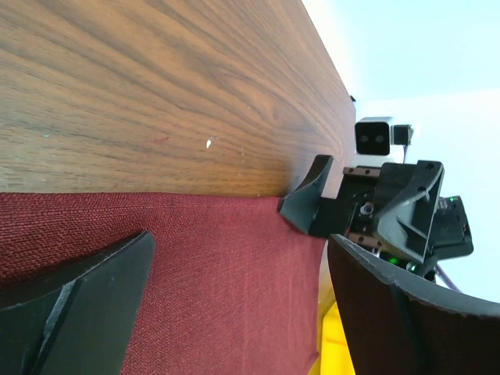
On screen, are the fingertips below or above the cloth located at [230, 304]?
above
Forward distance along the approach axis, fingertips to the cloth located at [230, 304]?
around 0.8 centimetres
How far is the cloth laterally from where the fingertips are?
1.1 centimetres to the left
